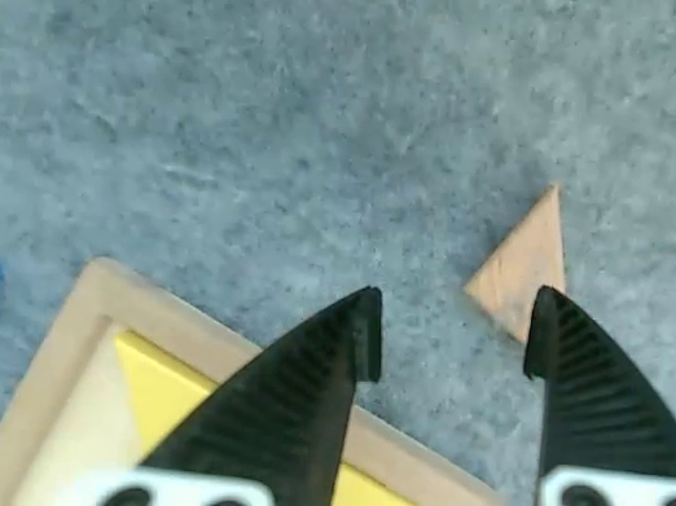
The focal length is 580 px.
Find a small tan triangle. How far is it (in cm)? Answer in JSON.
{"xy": [523, 263], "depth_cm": 14.8}
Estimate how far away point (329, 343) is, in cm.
10.4
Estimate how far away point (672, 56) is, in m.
0.145
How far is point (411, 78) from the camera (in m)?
0.149
